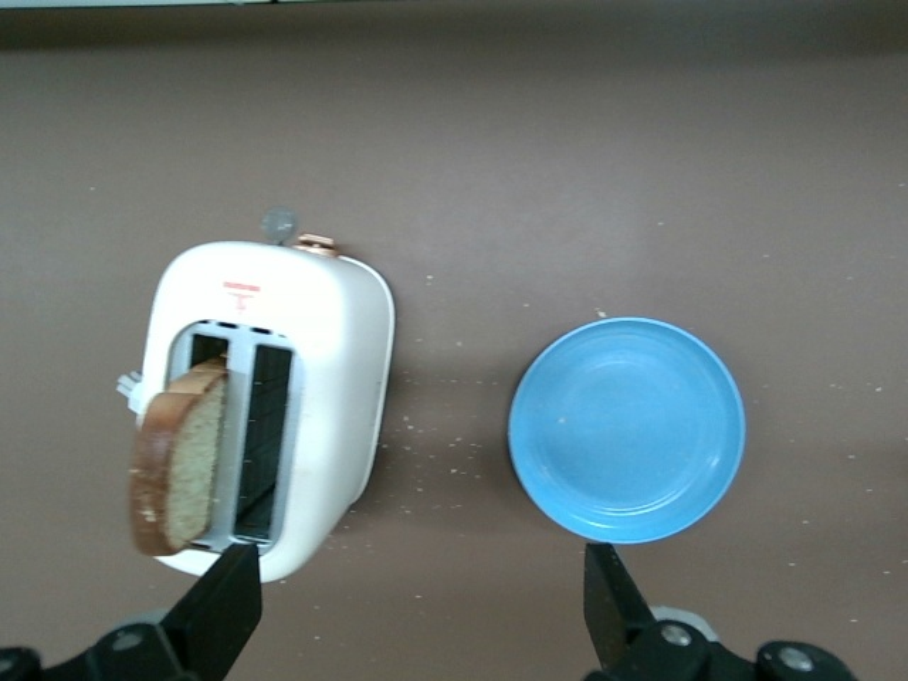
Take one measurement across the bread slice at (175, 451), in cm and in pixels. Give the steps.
Real size: about 10.0 cm
Opposite edges: (162, 553), (185, 375)
Size in pixels = sqrt((185 - 162)^2 + (553 - 375)^2) = 179 px
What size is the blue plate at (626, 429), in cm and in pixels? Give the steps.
Real size: about 19.9 cm
Opposite edges: (510, 430), (744, 430)
Size in pixels = 744 - 510 = 234 px
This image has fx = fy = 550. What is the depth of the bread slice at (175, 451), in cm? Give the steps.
Distance = focal length * real size / size in pixels = 550 * 10.0 / 179 = 30.7 cm
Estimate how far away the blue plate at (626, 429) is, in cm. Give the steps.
Distance = focal length * real size / size in pixels = 550 * 19.9 / 234 = 46.8 cm
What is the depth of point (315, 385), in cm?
33.9
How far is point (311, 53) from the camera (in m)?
0.478
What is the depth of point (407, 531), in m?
0.515
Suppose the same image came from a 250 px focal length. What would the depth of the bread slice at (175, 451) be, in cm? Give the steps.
Distance = focal length * real size / size in pixels = 250 * 10.0 / 179 = 14.0 cm
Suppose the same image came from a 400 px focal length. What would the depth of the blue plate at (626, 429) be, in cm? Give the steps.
Distance = focal length * real size / size in pixels = 400 * 19.9 / 234 = 34.0 cm
